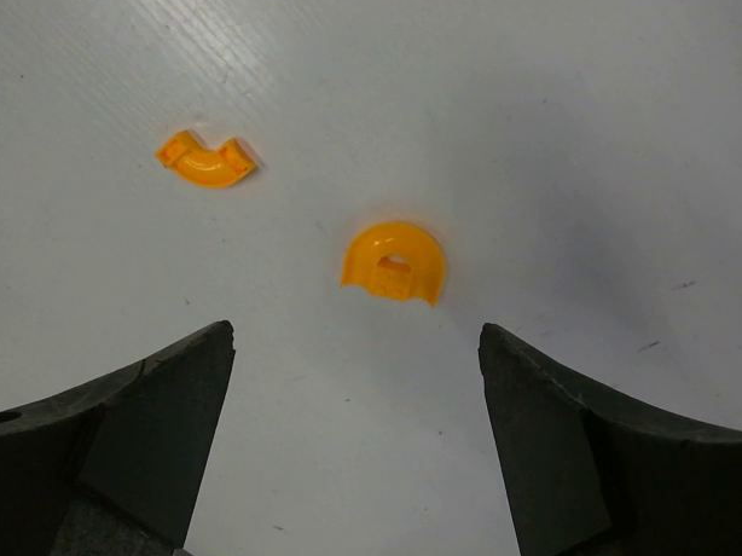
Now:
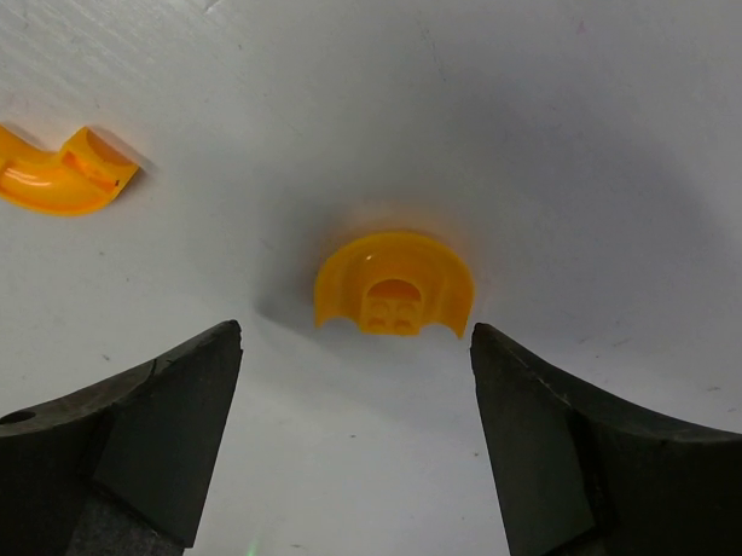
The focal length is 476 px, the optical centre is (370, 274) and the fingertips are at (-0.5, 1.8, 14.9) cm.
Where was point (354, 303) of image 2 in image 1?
[366, 273]
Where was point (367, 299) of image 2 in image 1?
[376, 269]
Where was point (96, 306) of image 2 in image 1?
[196, 258]
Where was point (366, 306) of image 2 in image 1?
[374, 274]
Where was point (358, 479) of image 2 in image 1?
[346, 447]
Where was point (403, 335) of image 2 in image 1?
[396, 300]
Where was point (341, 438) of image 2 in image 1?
[340, 399]
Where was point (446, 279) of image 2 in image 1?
[428, 260]
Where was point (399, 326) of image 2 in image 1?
[394, 292]
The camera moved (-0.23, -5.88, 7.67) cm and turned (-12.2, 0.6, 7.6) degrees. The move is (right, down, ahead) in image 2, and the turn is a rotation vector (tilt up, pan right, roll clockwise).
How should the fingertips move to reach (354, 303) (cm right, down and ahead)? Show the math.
Match in image 1: (366, 273)
Lens distortion: small
Corrected for the turn = (366, 273) rotated by (12.2, -0.6, -7.6) degrees = (354, 171)
Parallax in y = 171 - 303 = -132 px
Pixels from centre = 171 - 274 = -103 px
Depth = (focal length * move down - pixels from centre * move ahead) / parallax = (476 * (-5.88) - (-103) * 7.67) / (-132) = (-2798.88 - (-790.01)) / (-132) = -2008.87 / (-132) = 15.2 cm
Right of the camera = (x - centre x) * depth / focal length = (354 - 370) * 15.2 / 476 = -0.5 cm
Down from the camera = (y - centre y) * depth / focal length = (303 - 274) * 15.2 / 476 = 0.9 cm
Offset = (right, down, depth) - fingertips = (-0.5, 0.9, 15.2) - (-0.5, 1.8, 14.9) = (0.0, -0.9, 0.3) cm
Would closing now pinch that exact spot? maybe
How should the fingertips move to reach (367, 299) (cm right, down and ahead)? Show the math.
Match in image 1: (376, 269)
Lens distortion: small
Corrected for the turn = (376, 269) rotated by (12.2, -0.6, -7.6) degrees = (364, 166)
Parallax in y = 166 - 299 = -133 px
Pixels from centre = 166 - 274 = -108 px
Depth = (focal length * move down - pixels from centre * move ahead) / parallax = (476 * (-5.88) - (-108) * 7.67) / (-133) = (-2798.88 - (-828.36)) / (-133) = -1970.52 / (-133) = 14.8 cm
Right of the camera = (x - centre x) * depth / focal length = (367 - 370) * 14.8 / 476 = -0.1 cm
Down from the camera = (y - centre y) * depth / focal length = (299 - 274) * 14.8 / 476 = 0.8 cm
Offset = (right, down, depth) - fingertips = (-0.1, 0.8, 14.8) - (-0.5, 1.8, 14.9) = (0.4, -1.0, -0.1) cm
Would closing now pinch that exact spot? maybe
